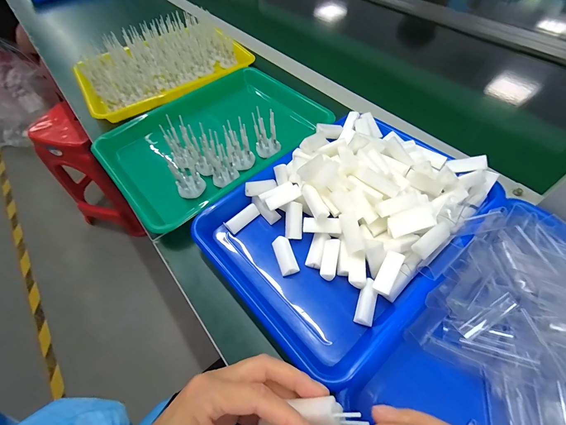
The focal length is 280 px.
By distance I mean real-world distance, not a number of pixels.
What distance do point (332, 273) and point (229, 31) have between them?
53.3 centimetres

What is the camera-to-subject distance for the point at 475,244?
0.954ft

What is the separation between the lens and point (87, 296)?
3.416ft

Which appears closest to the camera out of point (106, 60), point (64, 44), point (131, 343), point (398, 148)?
point (398, 148)

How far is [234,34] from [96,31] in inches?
25.32

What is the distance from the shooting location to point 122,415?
0.234 meters

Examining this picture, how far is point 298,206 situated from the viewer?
35.0cm

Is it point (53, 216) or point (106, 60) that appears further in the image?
point (53, 216)

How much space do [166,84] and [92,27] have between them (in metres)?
0.594

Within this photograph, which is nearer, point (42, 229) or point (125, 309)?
point (125, 309)

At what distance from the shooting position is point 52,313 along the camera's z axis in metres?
1.005

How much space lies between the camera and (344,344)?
0.277m

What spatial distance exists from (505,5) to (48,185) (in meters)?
2.015

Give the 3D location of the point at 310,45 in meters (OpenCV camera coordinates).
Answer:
(0.177, -1.074, 1.780)

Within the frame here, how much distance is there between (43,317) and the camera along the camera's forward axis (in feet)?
3.277

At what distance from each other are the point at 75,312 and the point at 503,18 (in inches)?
75.33

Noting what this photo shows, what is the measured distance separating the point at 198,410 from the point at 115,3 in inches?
48.09

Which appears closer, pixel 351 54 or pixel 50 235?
pixel 50 235

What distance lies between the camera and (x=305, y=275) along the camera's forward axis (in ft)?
1.077

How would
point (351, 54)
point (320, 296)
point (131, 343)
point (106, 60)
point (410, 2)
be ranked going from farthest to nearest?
point (351, 54)
point (410, 2)
point (131, 343)
point (106, 60)
point (320, 296)

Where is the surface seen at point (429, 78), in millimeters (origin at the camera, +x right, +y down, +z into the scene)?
(820, -751, 1551)

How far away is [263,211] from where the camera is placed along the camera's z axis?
36.2cm

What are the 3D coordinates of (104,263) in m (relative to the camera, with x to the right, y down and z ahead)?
(-0.709, 0.203, 1.101)
